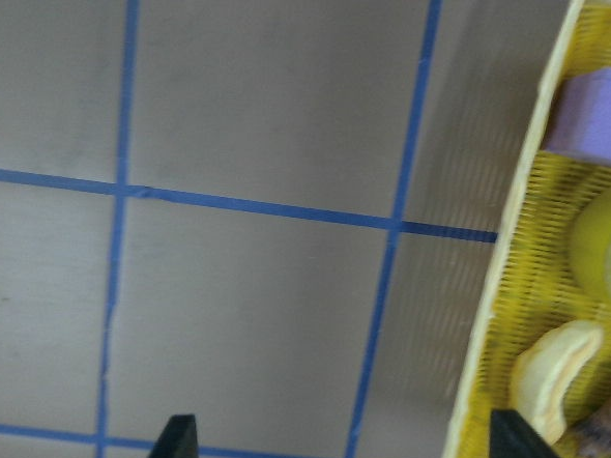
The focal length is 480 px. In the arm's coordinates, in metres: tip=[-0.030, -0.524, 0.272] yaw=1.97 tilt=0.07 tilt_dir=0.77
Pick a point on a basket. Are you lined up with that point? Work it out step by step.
Basket: pixel (531, 294)
Spot straight below the gripper: (311, 267)
Error right in the image ≈ 0.199 m
Error up in the image ≈ -0.029 m
Image right, in the arm's axes = (cos(yaw), sin(yaw)) = (cos(1.97), sin(1.97)) = (-0.389, 0.921)
Image up, in the arm's axes = (-sin(yaw), cos(yaw)) = (-0.921, -0.389)
Move = error right * image right + error up * image up = 0.199 * (-0.389, 0.921) + (-0.029) * (-0.921, -0.389) = (-0.051, 0.195) m
New position = tip + move = (-0.030, -0.524) + (-0.051, 0.195) = (-0.081, -0.329) m
Distance to move = sqrt((-0.051)^2 + 0.195^2) = 0.202 m
Lined up (within 0.02 m)? 0.202 >= 0.02, so no
